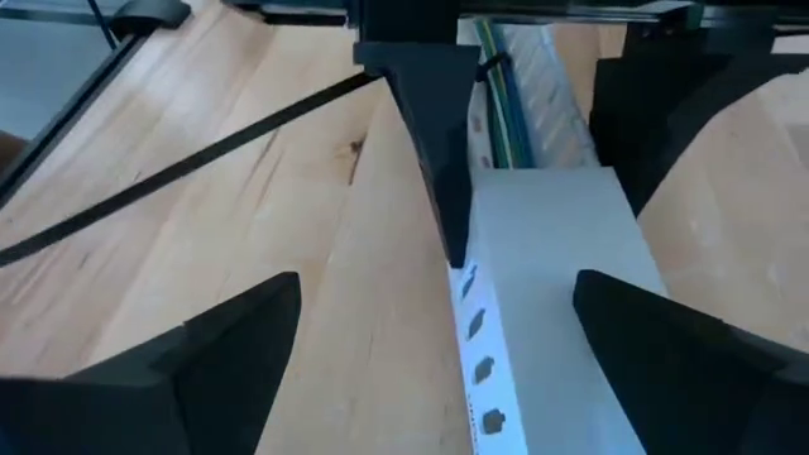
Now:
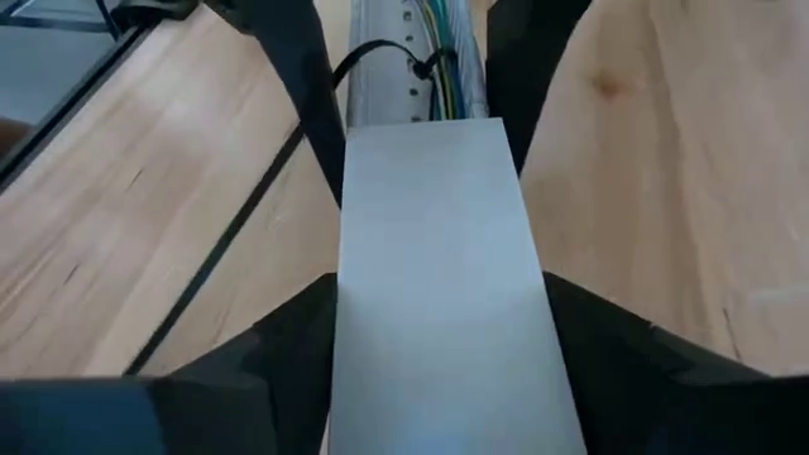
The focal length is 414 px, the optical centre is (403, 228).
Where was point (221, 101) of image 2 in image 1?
[215, 105]
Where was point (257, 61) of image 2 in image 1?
[247, 66]
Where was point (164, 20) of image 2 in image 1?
[159, 28]
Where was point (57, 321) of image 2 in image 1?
[71, 305]
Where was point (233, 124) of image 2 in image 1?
[225, 126]
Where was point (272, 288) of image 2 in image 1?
[261, 275]
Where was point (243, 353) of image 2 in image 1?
on the gripper
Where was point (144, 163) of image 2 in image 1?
[145, 163]
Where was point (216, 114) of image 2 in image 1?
[210, 117]
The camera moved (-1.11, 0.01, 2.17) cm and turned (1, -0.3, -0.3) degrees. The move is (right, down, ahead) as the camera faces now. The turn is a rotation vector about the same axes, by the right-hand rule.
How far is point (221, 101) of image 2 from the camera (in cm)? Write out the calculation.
Same point in image 1: (215, 105)
Lens distortion: small
Corrected for the turn = (215, 105) rotated by (-1, 0.3, 0.3) degrees = (219, 112)
Shift in y = 112 − 101 = 11 px
Pixels from centre = 112 − 228 = -116 px
Depth = (focal length × move down − pixels from centre × move ahead) ÷ shift = (414 × 0.01 − (-116) × 2.17) ÷ 11 = (4.14 − (-251.72)) ÷ 11 = 255.86 ÷ 11 = 23.3 cm
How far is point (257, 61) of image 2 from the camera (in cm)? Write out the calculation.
Same point in image 1: (247, 66)
Lens distortion: small
Corrected for the turn = (247, 66) rotated by (-1, 0.3, 0.3) degrees = (251, 74)
Shift in y = 74 − 61 = 13 px
Pixels from centre = 74 − 228 = -154 px
Depth = (focal length × move down − pixels from centre × move ahead) ÷ shift = (414 × 0.01 − (-154) × 2.17) ÷ 13 = (4.14 − (-334.18)) ÷ 13 = 338.32 ÷ 13 = 26.0 cm
